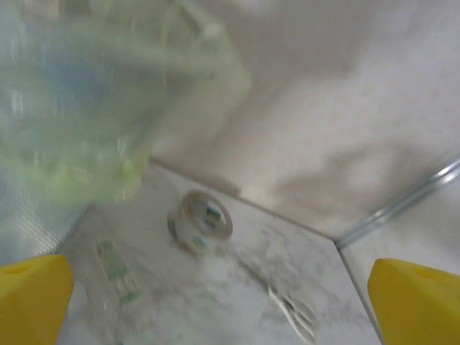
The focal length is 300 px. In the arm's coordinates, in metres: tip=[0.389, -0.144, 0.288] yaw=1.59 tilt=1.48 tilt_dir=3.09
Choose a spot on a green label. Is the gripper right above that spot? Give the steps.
Green label: at (116, 280)
Spot straight below the gripper: below the picture
Gap right in the picture ≈ 0.026 m
Gap up in the picture ≈ 0.124 m
Picture right, in the arm's axes = (cos(yaw), sin(yaw)) = (cos(1.59), sin(1.59)) = (-0.019, 1.000)
Picture up, in the arm's axes = (-sin(yaw), cos(yaw)) = (-1.000, -0.019)
Move = gap right * picture right + gap up * picture up = 0.026 * (-0.019, 1.000) + 0.124 * (-1.000, -0.019) = (-0.124, 0.024) m
Target = tip + move = (0.389, -0.144) + (-0.124, 0.024) = (0.265, -0.120) m
Length of the move = sqrt((-0.124)^2 + 0.024^2) = 0.126 m
Lined up (within 0.02 m)? 0.126 >= 0.02, so no
